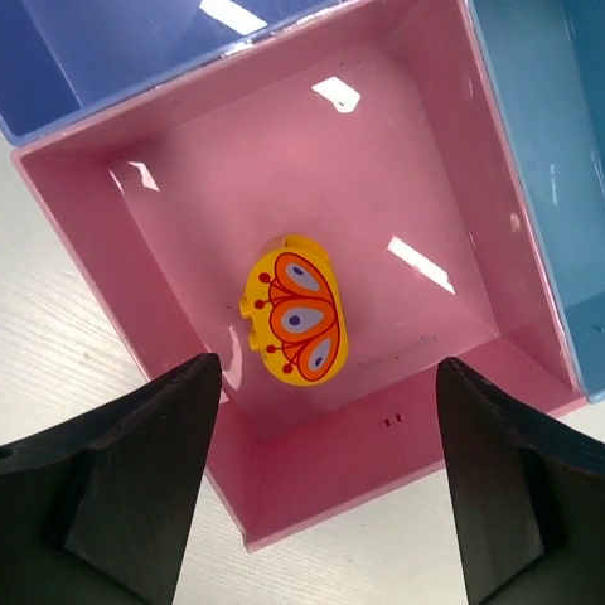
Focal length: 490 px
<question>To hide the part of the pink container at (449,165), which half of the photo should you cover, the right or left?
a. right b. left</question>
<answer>a</answer>
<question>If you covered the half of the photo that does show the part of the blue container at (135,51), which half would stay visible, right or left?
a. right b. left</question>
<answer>a</answer>
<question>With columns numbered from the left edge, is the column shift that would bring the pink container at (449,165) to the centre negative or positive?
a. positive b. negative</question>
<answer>b</answer>
